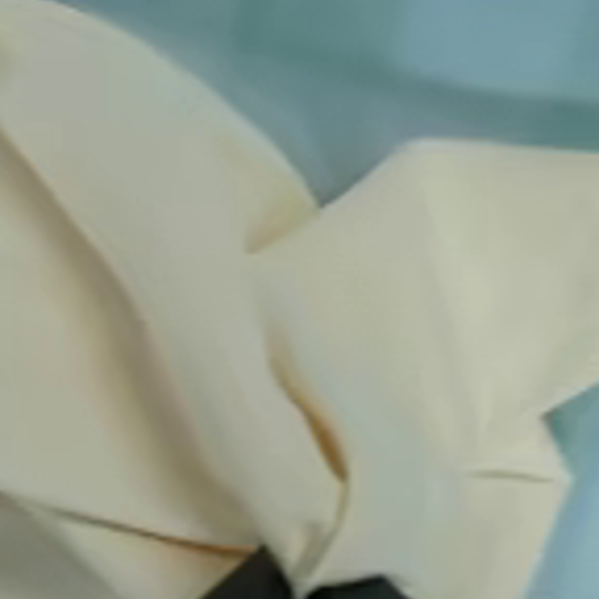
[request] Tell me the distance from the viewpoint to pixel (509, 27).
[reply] 230 millimeters
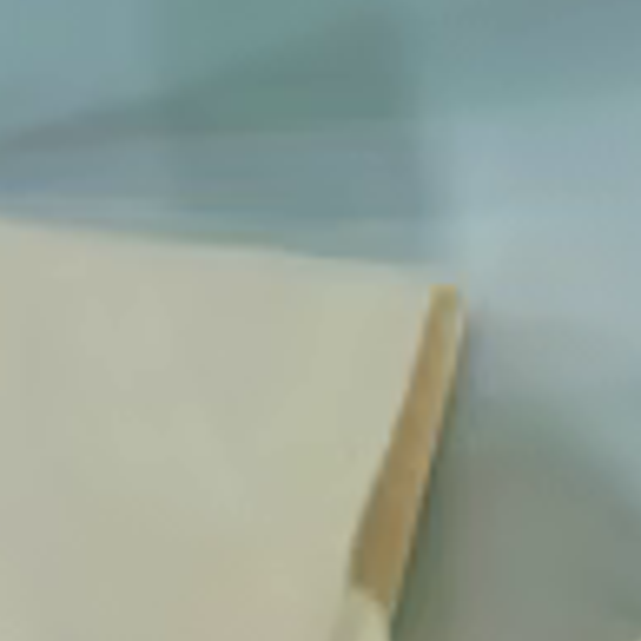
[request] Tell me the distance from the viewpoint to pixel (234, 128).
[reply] 231 millimeters
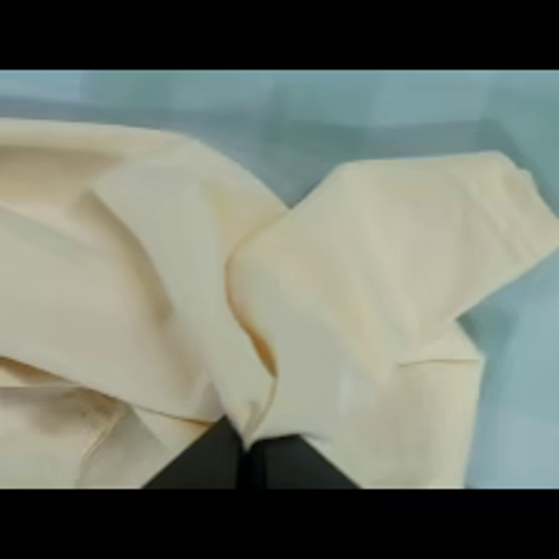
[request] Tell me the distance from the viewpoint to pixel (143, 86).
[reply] 229 millimeters
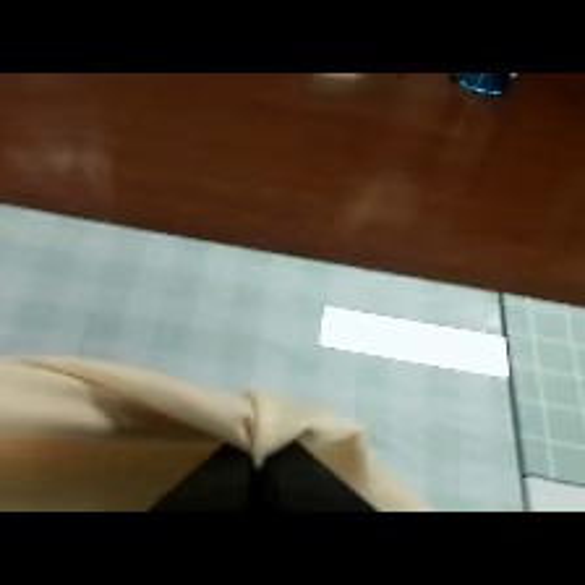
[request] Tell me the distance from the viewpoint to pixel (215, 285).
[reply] 721 millimeters
